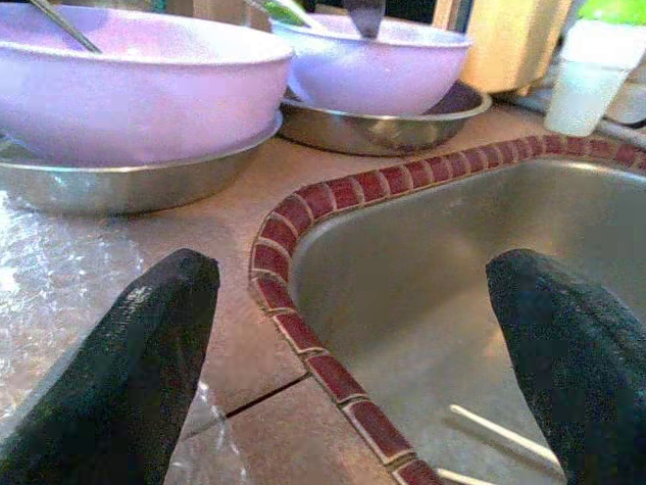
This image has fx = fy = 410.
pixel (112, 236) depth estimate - 16.1 centimeters.
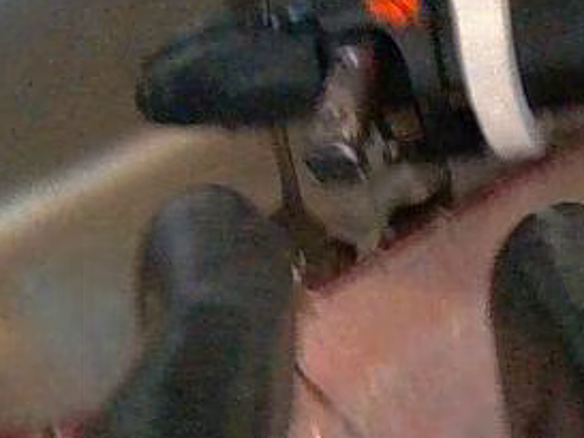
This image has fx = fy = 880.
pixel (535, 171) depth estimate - 20.3 centimeters.
